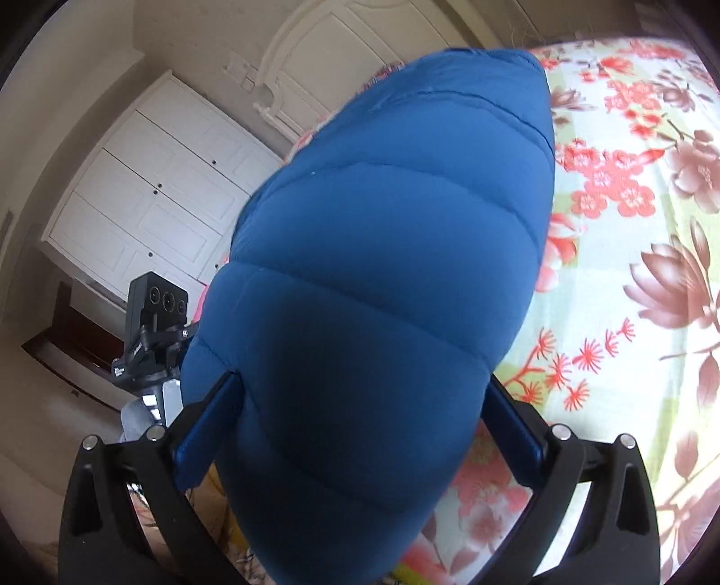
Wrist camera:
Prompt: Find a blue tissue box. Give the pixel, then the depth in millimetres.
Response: I can't answer that: there isn't a blue tissue box in the photo.

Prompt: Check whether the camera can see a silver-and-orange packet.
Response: no

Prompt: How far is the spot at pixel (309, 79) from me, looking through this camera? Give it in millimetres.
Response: Close to 1208 millimeters.

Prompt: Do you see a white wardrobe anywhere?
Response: yes

